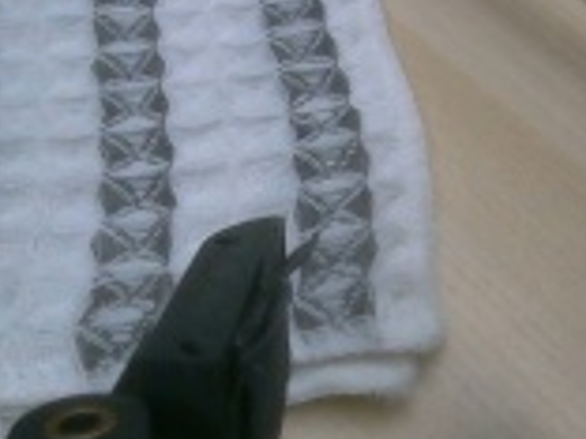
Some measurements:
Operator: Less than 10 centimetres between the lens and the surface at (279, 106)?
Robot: No
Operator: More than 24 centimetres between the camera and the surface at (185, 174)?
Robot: No
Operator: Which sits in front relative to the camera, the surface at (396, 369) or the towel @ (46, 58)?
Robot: The surface at (396, 369)
